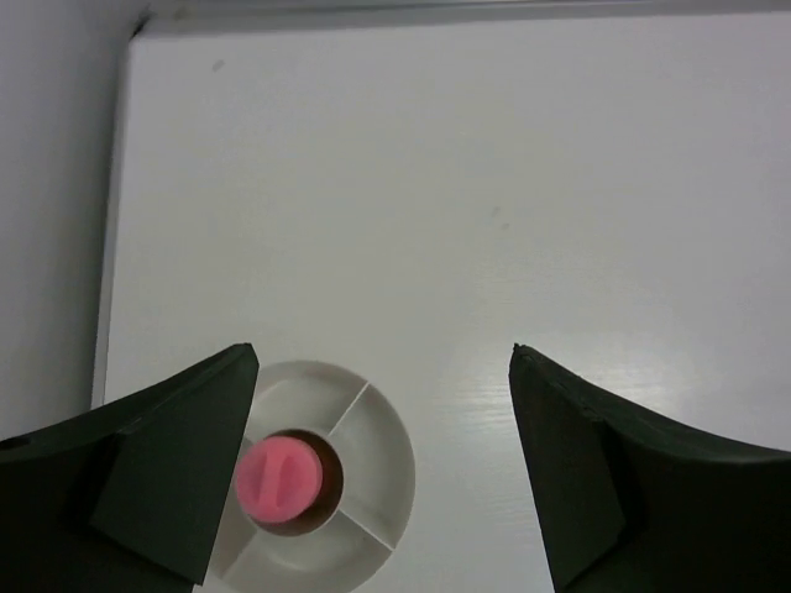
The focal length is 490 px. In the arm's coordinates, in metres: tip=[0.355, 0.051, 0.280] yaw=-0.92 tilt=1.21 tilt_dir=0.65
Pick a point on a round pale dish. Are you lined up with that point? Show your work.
Round pale dish: at (398, 461)
Spot straight below the gripper: (392, 427)
Offset right in the image ≈ 0.006 m
Offset up in the image ≈ -0.027 m
Image right, in the arm's axes = (cos(yaw), sin(yaw)) = (cos(-0.92), sin(-0.92)) = (0.606, -0.796)
Image up, in the arm's axes = (-sin(yaw), cos(yaw)) = (0.796, 0.606)
Move = offset right × image right + offset up × image up = 0.006 × (0.606, -0.796) + (-0.027) × (0.796, 0.606) = (-0.018, -0.021) m
Target = tip + move = (0.355, 0.051) + (-0.018, -0.021) = (0.337, 0.030) m
Length of the move = √((-0.018)² + (-0.021)²) = 0.028 m
Lined up (within 0.02 m)? 0.028 ≥ 0.02, so no
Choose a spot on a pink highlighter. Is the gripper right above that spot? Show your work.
Pink highlighter: at (278, 476)
Spot straight below the gripper: (392, 427)
Offset right in the image ≈ -0.055 m
Offset up in the image ≈ -0.036 m
Image right, in the arm's axes = (cos(yaw), sin(yaw)) = (cos(-0.92), sin(-0.92)) = (0.606, -0.796)
Image up, in the arm's axes = (-sin(yaw), cos(yaw)) = (0.796, 0.606)
Move = offset right × image right + offset up × image up = -0.055 × (0.606, -0.796) + (-0.036) × (0.796, 0.606) = (-0.062, 0.022) m
Target = tip + move = (0.355, 0.051) + (-0.062, 0.022) = (0.293, 0.073) m
Length of the move = √((-0.062)² + 0.022²) = 0.066 m
Lined up (within 0.02 m)? 0.066 ≥ 0.02, so no
